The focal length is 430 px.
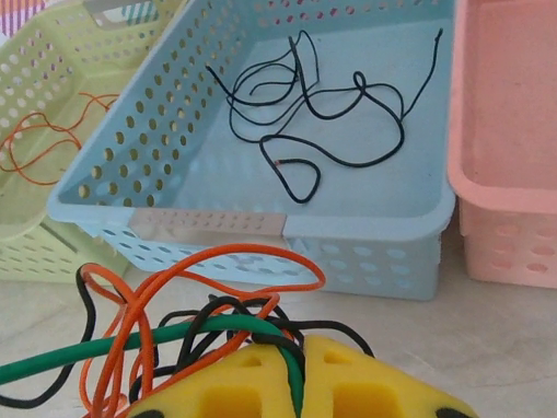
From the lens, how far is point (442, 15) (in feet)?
1.171

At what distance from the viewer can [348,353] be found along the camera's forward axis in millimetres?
81

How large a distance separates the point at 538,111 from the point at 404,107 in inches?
3.44

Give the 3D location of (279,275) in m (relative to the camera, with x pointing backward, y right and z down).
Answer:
(-0.238, 0.001, 0.036)

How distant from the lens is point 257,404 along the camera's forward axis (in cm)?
7.0

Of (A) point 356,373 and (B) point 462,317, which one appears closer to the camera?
(A) point 356,373

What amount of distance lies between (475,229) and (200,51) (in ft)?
0.892

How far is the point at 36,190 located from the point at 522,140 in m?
0.397

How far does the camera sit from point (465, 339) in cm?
20.5

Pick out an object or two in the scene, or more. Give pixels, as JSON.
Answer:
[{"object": "green cable", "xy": [296, 380]}, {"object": "tangled cables", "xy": [167, 320]}]

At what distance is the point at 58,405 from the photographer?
0.840ft

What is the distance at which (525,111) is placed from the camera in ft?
0.898

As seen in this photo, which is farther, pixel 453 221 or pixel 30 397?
pixel 30 397

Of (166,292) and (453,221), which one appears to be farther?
(166,292)

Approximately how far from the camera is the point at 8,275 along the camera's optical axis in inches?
12.62

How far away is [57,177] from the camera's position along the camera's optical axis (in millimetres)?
398

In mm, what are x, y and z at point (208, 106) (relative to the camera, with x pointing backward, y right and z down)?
(-366, -59, -87)

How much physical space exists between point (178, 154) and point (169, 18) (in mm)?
180
